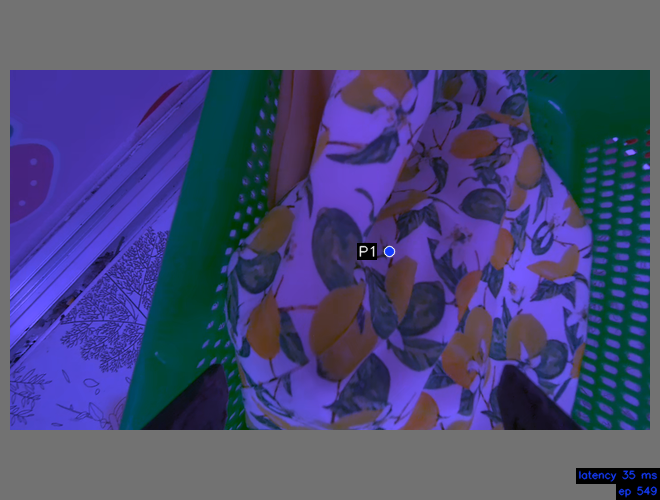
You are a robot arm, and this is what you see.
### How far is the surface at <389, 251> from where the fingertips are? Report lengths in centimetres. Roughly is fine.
~5 cm

